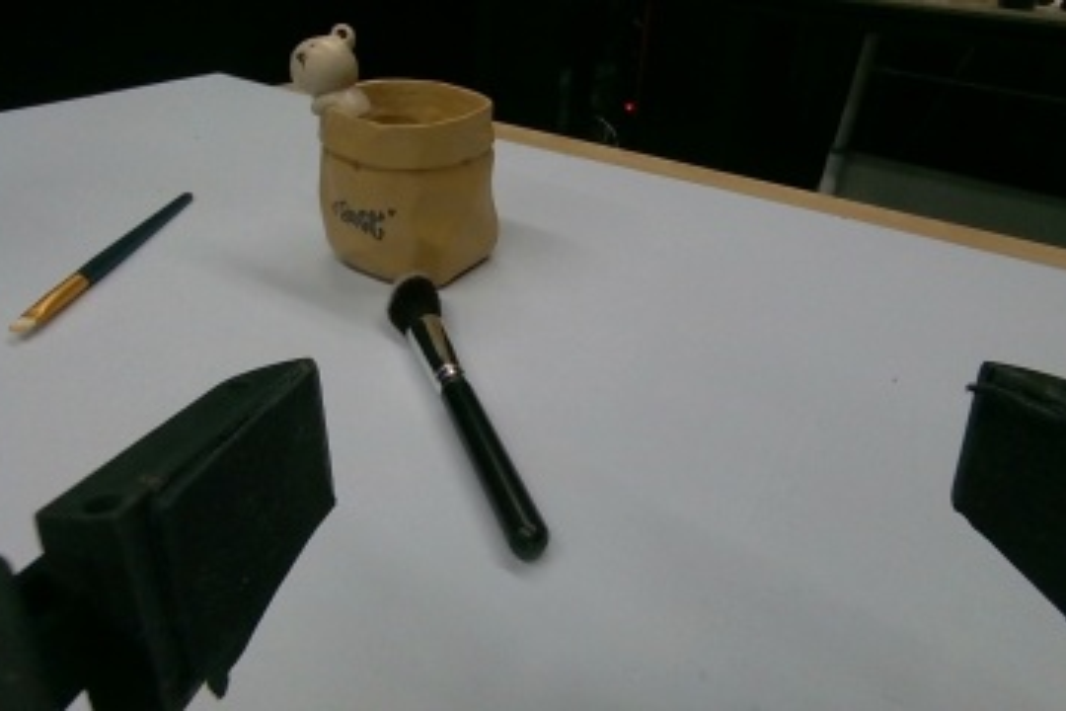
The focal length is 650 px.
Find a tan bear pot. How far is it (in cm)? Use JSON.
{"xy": [407, 155], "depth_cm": 26.3}
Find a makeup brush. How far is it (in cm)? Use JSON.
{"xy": [416, 315], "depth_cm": 26.0}
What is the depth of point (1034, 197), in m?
1.337
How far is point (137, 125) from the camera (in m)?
0.483
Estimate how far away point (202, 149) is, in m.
0.448
